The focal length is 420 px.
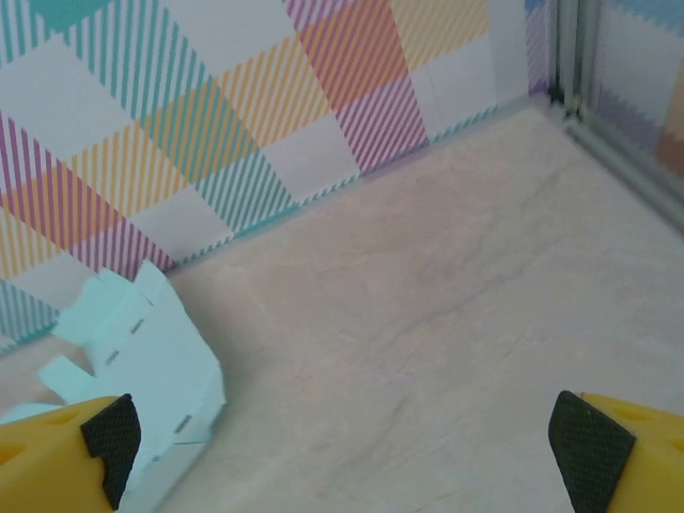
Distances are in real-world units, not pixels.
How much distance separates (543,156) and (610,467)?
1.278ft

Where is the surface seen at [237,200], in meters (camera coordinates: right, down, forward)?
(-0.116, -0.067, 0.492)

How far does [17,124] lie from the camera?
37.8 cm

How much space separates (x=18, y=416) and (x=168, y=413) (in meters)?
0.193

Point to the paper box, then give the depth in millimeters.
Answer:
[150, 353], 433 millimeters

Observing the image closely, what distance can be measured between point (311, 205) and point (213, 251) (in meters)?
0.138

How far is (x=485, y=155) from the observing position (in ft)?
1.425

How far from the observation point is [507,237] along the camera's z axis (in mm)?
369

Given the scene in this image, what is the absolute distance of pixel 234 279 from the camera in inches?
18.32

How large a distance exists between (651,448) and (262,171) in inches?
17.65

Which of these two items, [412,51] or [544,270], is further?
[412,51]

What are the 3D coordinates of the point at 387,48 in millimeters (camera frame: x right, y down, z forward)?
(49, -205, 410)

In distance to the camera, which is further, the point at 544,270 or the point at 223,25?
the point at 223,25

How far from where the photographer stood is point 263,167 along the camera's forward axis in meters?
0.470

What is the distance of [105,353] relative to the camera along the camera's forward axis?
0.468 m

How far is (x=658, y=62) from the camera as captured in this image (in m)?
0.363

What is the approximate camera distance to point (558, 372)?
29.1cm

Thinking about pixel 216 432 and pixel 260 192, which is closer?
pixel 216 432
